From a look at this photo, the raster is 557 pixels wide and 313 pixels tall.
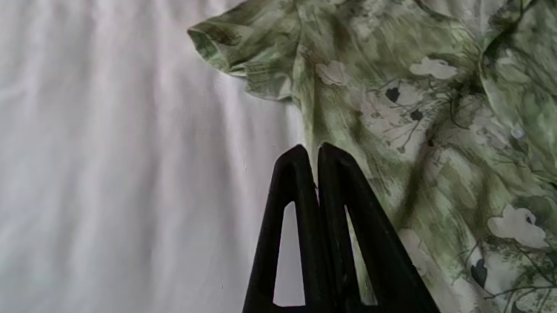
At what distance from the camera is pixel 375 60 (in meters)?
0.552

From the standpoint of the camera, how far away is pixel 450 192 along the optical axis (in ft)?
1.424

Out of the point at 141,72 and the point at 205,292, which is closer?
the point at 205,292

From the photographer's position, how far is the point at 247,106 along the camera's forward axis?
1.571 ft

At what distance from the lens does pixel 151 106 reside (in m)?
0.459

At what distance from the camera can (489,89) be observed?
1.724 ft

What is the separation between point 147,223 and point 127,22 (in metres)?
0.261

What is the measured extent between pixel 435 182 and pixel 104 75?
1.089 feet

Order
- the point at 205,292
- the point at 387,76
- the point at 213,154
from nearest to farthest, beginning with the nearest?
1. the point at 205,292
2. the point at 213,154
3. the point at 387,76

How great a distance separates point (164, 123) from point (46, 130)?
0.329ft

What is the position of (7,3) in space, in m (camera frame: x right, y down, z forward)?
(-0.290, -0.164, 0.516)

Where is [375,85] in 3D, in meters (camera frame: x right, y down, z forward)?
(0.102, -0.075, 0.515)

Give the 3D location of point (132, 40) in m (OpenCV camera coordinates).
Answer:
(-0.158, -0.124, 0.520)

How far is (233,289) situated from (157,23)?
1.080 feet

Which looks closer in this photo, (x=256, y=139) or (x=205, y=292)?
(x=205, y=292)

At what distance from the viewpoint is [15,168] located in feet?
1.245

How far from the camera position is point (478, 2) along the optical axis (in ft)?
2.113

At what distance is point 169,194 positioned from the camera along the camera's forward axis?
40.3cm

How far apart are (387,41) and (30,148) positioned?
1.311ft

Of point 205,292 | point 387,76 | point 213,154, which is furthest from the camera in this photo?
point 387,76

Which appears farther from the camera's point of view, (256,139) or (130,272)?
(256,139)

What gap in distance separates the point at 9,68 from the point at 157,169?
0.585 ft

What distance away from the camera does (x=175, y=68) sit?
0.502 metres
